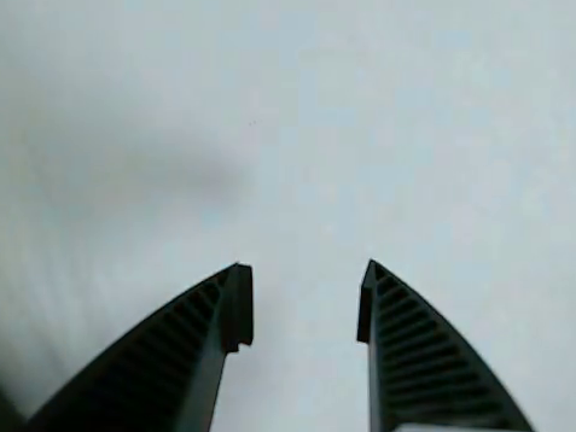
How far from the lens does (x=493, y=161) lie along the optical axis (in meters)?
0.16

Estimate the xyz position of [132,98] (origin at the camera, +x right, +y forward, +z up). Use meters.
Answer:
(-0.043, 0.150, 0.033)

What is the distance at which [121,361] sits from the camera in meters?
0.10

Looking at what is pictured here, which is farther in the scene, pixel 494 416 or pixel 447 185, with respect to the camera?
pixel 447 185

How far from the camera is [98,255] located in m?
0.17

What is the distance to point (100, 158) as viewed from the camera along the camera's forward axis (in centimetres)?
15.5

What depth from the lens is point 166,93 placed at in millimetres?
149

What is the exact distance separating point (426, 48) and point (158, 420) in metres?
0.11

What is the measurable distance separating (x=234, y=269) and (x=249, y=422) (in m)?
0.08

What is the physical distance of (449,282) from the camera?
0.17m

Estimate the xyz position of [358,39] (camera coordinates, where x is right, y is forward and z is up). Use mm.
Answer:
(18, 144, 47)

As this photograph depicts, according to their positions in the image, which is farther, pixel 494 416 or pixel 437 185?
pixel 437 185

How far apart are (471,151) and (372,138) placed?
28 millimetres

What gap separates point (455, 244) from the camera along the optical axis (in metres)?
0.17

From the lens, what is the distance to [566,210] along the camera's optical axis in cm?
16.2

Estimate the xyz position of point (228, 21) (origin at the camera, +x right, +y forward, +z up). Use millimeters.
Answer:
(-16, 143, 51)

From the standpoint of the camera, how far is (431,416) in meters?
0.08

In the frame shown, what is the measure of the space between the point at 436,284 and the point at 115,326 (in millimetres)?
100

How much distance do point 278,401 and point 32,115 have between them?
0.383 ft

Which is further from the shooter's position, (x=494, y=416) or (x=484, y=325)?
(x=484, y=325)
